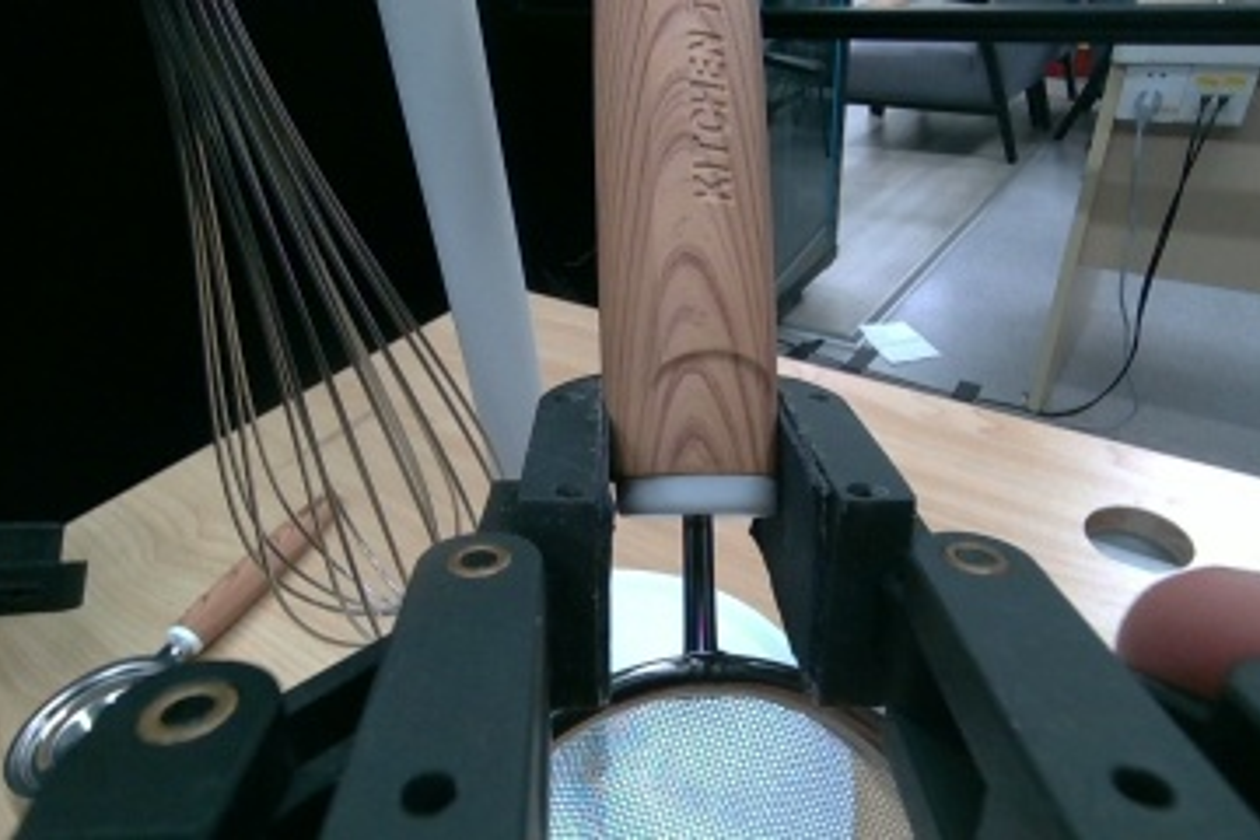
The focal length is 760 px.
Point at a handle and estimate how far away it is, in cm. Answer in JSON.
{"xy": [677, 47], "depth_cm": 9.6}
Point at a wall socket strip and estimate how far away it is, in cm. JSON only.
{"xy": [1177, 82], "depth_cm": 115.0}
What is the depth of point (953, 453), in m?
0.466
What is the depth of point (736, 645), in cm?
34.6
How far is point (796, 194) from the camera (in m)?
1.856
